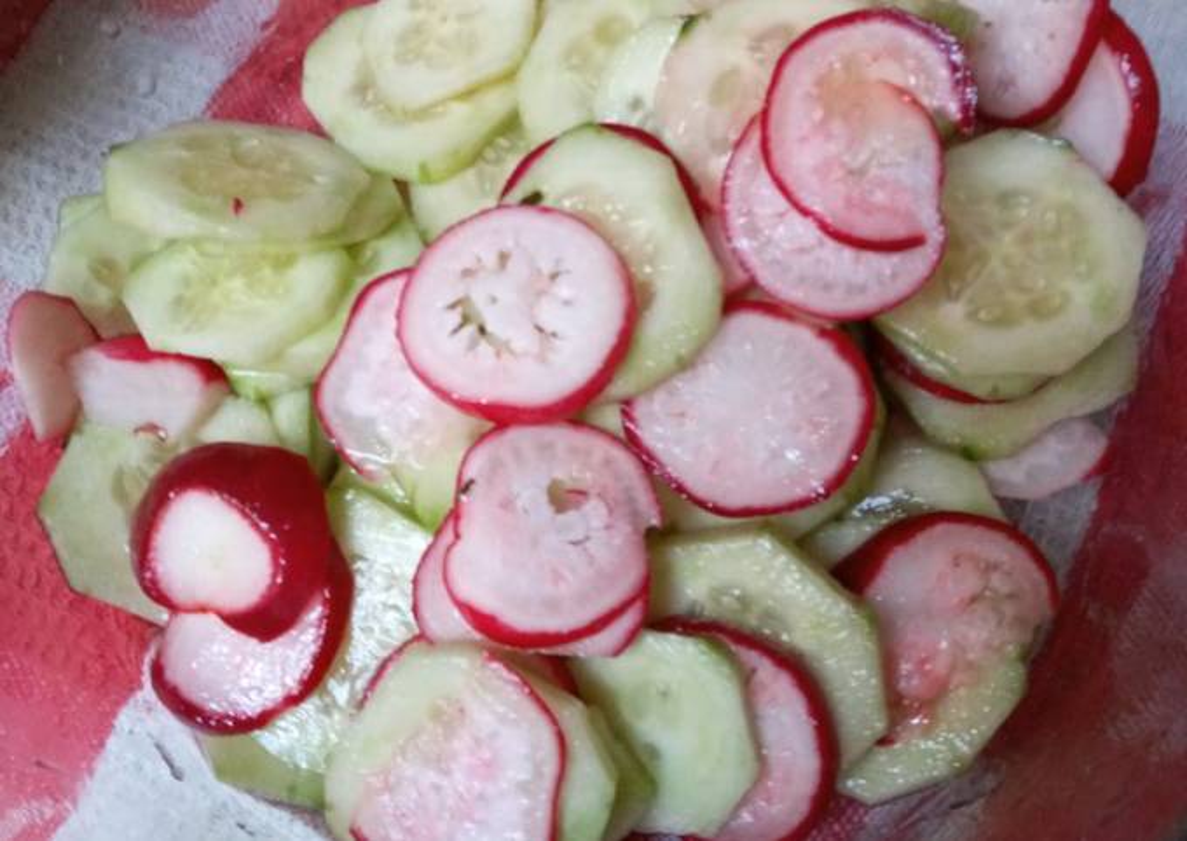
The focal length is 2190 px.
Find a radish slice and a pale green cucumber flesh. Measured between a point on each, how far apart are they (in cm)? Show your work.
Radish slice: at (758, 416), depth ≈ 33.1 cm
Pale green cucumber flesh: at (781, 616), depth ≈ 33.9 cm
Gap in the image plane ≈ 3.1 cm
Depth gap = 33.9 - 33.1 = 0.8 cm
Distance = √(gap in the image plane² + depth gap²) = √(3.1² + 0.8²) = 3.2 cm
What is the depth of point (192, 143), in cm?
36.4
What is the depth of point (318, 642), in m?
0.35
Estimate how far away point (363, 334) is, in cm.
34.7
